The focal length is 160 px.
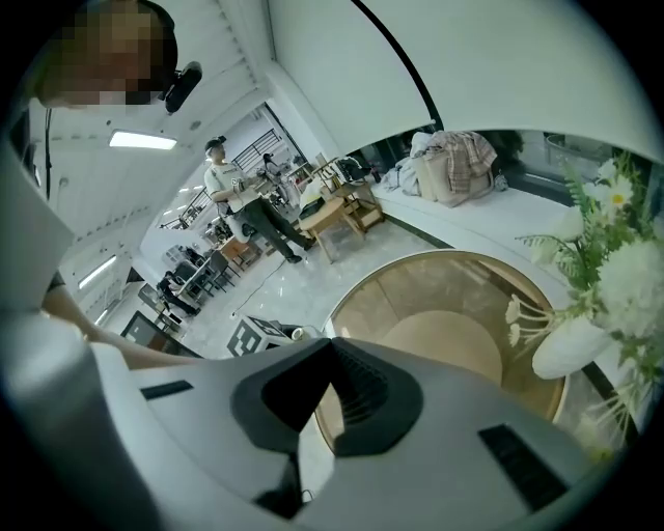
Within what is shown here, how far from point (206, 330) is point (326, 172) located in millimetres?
3305

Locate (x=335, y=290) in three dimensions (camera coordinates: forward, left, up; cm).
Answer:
(129.0, -3.5, -25.3)

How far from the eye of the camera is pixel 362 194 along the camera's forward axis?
1818 millimetres

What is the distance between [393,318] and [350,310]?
0.680ft

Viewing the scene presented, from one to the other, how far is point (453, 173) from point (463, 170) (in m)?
0.05

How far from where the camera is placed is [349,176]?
4.265 feet

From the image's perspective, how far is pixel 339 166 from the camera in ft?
4.22

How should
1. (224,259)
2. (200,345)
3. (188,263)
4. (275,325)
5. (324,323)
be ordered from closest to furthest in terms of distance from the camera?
(275,325) → (324,323) → (200,345) → (224,259) → (188,263)

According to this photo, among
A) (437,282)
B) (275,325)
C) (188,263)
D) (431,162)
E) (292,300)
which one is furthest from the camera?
(188,263)

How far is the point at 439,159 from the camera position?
521 millimetres

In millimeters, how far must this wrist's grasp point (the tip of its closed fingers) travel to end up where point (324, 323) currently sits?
1089

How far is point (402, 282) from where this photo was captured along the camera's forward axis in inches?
21.17

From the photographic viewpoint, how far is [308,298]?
142.6 centimetres

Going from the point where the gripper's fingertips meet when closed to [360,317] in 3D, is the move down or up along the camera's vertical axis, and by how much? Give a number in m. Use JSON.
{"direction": "down", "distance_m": 0.155}

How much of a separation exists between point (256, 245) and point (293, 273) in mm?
2237

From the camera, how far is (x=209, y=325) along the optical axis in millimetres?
2486

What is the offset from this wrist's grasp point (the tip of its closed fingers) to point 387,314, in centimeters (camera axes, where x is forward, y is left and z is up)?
(47.4, -22.8, -16.1)

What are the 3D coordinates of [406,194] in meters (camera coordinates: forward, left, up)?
(0.935, -0.494, 0.438)

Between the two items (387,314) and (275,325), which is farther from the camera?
(387,314)

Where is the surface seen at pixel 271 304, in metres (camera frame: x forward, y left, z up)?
(1.734, 0.703, -0.513)

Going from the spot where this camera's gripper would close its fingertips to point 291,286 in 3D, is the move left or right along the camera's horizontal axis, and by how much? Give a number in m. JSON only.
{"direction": "left", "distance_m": 0.459}

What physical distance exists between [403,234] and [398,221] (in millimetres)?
150

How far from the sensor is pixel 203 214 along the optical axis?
10.999 ft

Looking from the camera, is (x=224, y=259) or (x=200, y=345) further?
(x=224, y=259)

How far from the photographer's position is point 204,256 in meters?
3.75

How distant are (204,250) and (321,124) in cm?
424.4

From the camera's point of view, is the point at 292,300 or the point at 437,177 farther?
the point at 292,300
